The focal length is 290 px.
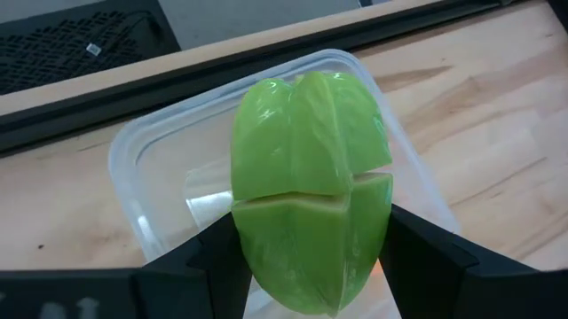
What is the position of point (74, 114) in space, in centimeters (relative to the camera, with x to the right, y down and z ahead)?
(-14.7, -3.3, 19.7)

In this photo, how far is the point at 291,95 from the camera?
0.076 metres

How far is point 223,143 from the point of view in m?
0.232

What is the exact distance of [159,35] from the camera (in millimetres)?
515

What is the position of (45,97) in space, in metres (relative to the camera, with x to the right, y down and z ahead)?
(-0.174, -0.047, 0.206)

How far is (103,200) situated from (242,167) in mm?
178

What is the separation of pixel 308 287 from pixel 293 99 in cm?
5.4

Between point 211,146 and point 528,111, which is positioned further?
point 528,111

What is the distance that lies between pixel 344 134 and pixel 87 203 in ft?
0.667

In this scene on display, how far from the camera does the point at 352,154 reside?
7.7 centimetres

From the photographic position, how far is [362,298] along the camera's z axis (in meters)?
0.228

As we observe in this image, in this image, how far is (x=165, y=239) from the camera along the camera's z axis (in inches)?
8.14

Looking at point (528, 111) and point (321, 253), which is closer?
point (321, 253)

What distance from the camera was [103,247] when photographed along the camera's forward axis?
0.197 metres

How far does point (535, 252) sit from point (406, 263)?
0.956 ft

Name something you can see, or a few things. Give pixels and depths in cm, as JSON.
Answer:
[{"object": "ribbed light-green fruit", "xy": [309, 191], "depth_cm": 7.4}]

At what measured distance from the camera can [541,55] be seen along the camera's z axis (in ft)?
1.121

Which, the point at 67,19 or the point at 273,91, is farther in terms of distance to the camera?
the point at 67,19
